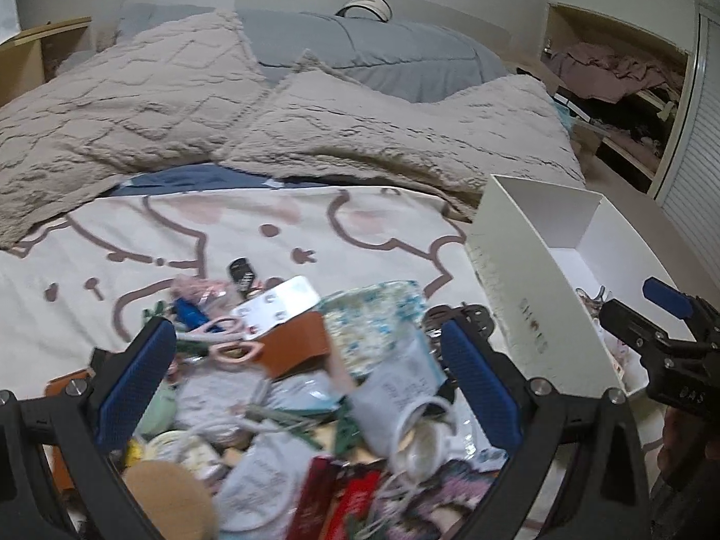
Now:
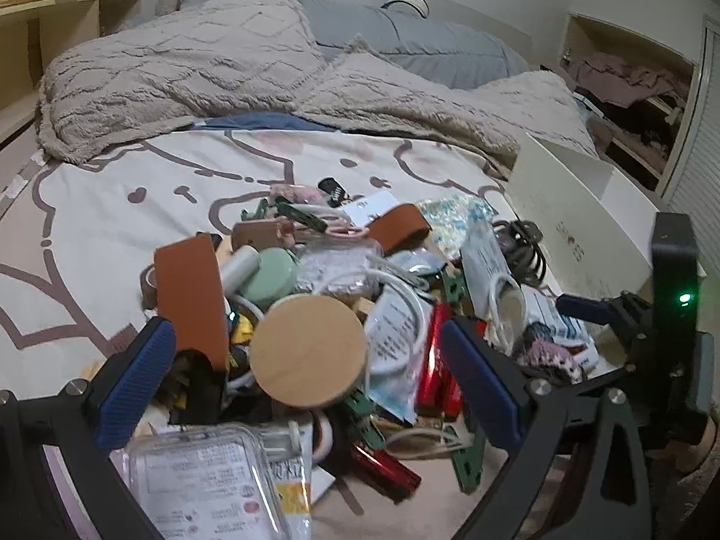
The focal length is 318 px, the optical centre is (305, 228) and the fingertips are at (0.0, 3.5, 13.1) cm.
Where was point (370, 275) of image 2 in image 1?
[239, 425]
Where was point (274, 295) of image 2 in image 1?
[152, 431]
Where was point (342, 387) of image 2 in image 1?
out of view
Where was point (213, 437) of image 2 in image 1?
out of view
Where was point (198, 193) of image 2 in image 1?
[107, 286]
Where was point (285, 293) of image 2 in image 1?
[163, 429]
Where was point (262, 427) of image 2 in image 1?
out of view
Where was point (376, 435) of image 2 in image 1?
out of view
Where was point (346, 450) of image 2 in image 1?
out of view
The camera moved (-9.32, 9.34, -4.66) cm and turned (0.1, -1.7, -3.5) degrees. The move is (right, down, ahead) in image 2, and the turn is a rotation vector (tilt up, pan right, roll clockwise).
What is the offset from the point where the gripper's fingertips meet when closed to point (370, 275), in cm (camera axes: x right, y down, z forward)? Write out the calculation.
Match in image 1: (239, 425)
Lens distortion: too large to triangulate
Estimated depth ≈ 22.5 cm
Right of the camera = (x − centre x) × depth / focal length = (370 − 305) × 22.5 / 318 = 4.6 cm
Down from the camera = (y − centre y) × depth / focal length = (275 − 228) × 22.5 / 318 = 3.3 cm
Offset = (right, down, depth) − fingertips = (4.6, 3.3, 22.5) − (0.0, 3.5, 13.1) = (4.6, -0.2, 9.4) cm
Between the fingers? no
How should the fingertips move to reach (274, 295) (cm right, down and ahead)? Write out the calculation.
Match in image 1: (152, 431)
Lens distortion: too large to triangulate
Estimated depth ≈ 22.6 cm
Right of the camera = (x − centre x) × depth / focal length = (274 − 305) × 22.6 / 318 = -2.2 cm
Down from the camera = (y − centre y) × depth / focal length = (295 − 228) × 22.6 / 318 = 4.8 cm
Offset = (right, down, depth) − fingertips = (-2.2, 4.8, 22.6) − (0.0, 3.5, 13.1) = (-2.2, 1.3, 9.5) cm
Between the fingers? no
